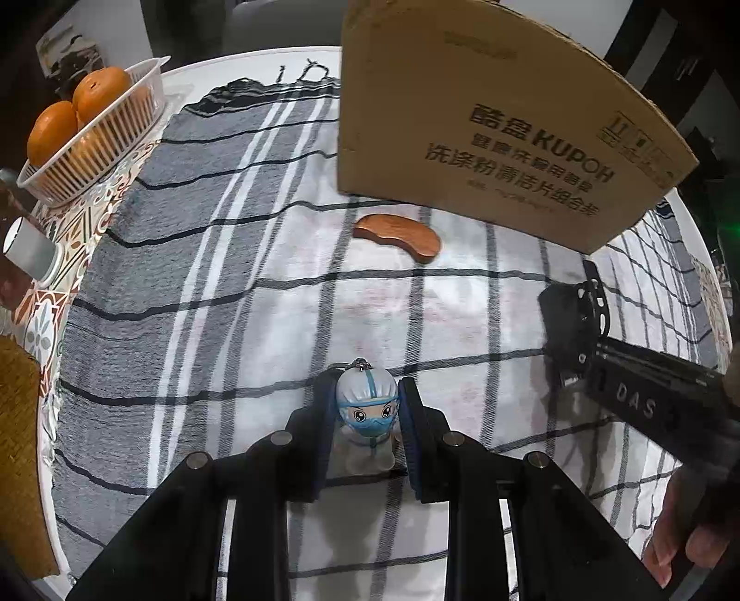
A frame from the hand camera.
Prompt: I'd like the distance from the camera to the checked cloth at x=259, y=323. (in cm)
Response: 15

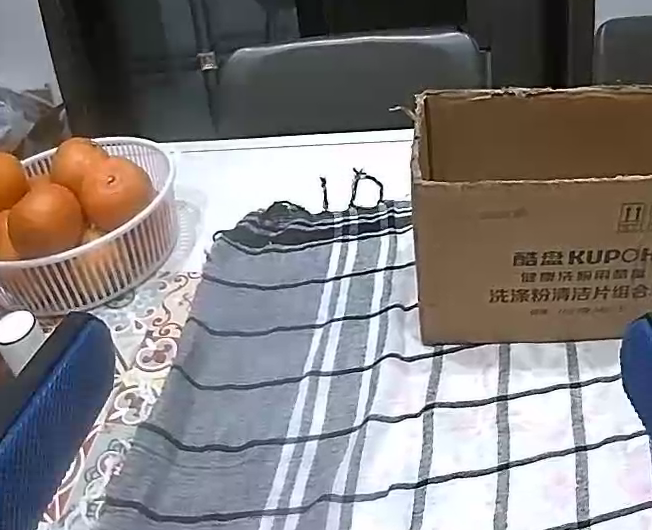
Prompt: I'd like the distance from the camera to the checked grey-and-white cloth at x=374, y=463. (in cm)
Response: 39

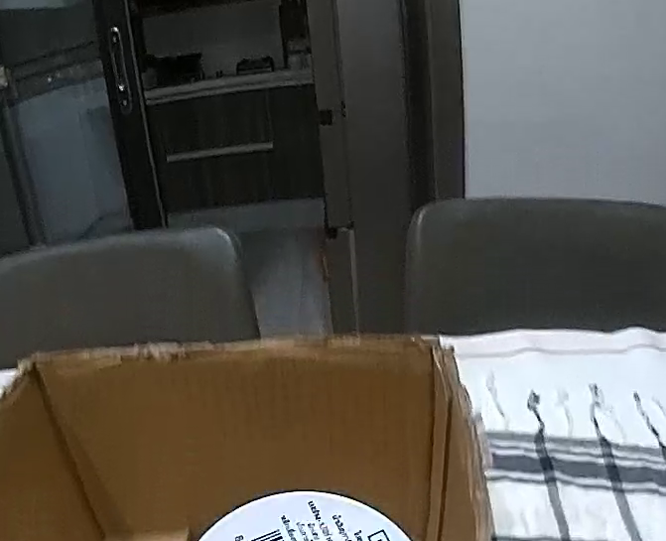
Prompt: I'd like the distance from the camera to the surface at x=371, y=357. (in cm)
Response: 30

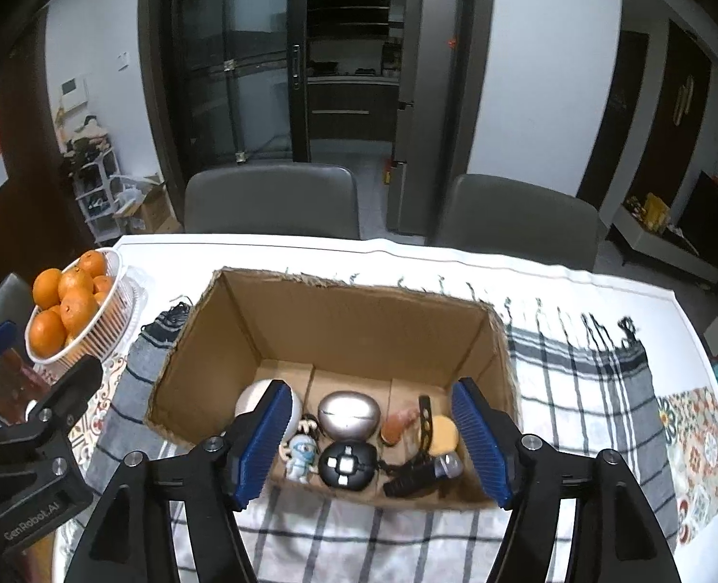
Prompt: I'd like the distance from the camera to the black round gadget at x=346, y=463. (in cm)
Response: 24

